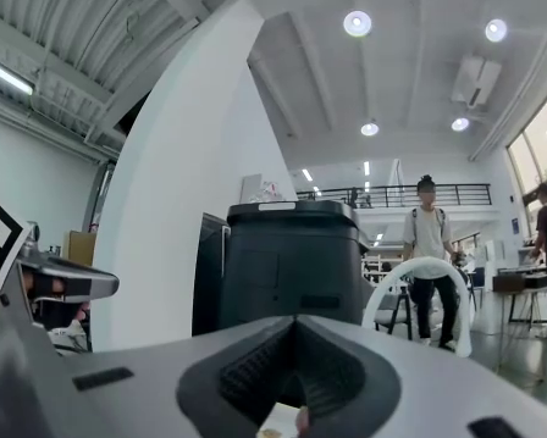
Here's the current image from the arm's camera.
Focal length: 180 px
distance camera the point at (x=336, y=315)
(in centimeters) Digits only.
50.6
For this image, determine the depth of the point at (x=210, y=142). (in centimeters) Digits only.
60.5
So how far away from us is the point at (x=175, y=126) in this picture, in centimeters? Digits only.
47.3
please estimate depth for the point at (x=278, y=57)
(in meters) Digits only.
3.886
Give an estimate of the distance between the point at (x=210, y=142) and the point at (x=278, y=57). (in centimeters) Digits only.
508.6
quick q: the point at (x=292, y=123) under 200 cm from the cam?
no
